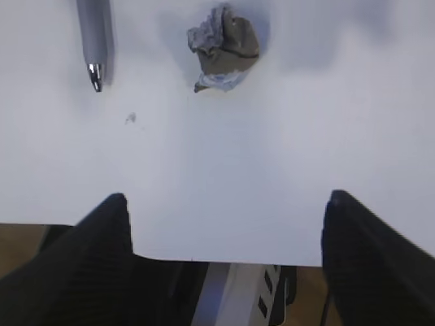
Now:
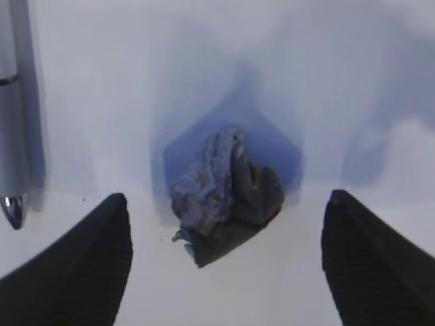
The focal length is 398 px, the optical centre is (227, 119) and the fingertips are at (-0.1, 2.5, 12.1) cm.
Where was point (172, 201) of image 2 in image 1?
[188, 40]
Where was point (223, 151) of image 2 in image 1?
[217, 16]
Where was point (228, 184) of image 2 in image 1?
[220, 30]
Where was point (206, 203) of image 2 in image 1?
[207, 38]
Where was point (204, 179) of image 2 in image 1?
[206, 30]
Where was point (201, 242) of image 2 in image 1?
[204, 55]
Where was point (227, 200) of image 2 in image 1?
[219, 38]
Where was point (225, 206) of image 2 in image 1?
[218, 40]
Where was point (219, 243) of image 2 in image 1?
[214, 56]
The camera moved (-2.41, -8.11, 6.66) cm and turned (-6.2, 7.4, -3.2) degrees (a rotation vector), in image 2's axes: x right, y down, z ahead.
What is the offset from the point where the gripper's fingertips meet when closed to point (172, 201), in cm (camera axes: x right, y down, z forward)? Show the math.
Same point in image 1: (188, 40)
Lens distortion: small
Corrected for the turn = (188, 40) rotated by (6.2, -7.4, 3.2) degrees = (139, -12)
Shift in y = -12 − 201 = -213 px
Pixels from centre = -12 − 119 = -131 px
Depth = (focal length × move down − pixels from centre × move ahead) ÷ shift = (398 × (-8.11) − (-131) × 6.66) ÷ (-213) = (-3227.78 − (-872.46)) ÷ (-213) = -2355.32 ÷ (-213) = 11.1 cm
Right of the camera = (x − centre x) × depth ÷ focal length = (172 − 227) × 11.1 ÷ 398 = -1.5 cm
Down from the camera = (y − centre y) × depth ÷ focal length = (201 − 119) × 11.1 ÷ 398 = 2.3 cm
Offset = (right, down, depth) − fingertips = (-1.5, 2.3, 11.1) − (-0.1, 2.5, 12.1) = (-1.4, -0.2, -1.0) cm
Between the fingers? yes
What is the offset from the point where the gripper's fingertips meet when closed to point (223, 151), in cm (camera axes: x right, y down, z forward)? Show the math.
Same point in image 1: (217, 16)
Lens distortion: small
Corrected for the turn = (217, 16) rotated by (6.2, -7.4, 3.2) degrees = (171, -35)
Shift in y = -35 − 151 = -186 px
Pixels from centre = -35 − 119 = -154 px
Depth = (focal length × move down − pixels from centre × move ahead) ÷ shift = (398 × (-8.11) − (-154) × 6.66) ÷ (-186) = (-3227.78 − (-1025.64)) ÷ (-186) = -2202.14 ÷ (-186) = 11.8 cm
Right of the camera = (x − centre x) × depth ÷ focal length = (223 − 227) × 11.8 ÷ 398 = -0.1 cm
Down from the camera = (y − centre y) × depth ÷ focal length = (151 − 119) × 11.8 ÷ 398 = 0.9 cm
Offset = (right, down, depth) − fingertips = (-0.1, 0.9, 11.8) − (-0.1, 2.5, 12.1) = (0.0, -1.6, -0.3) cm
Between the fingers? maybe
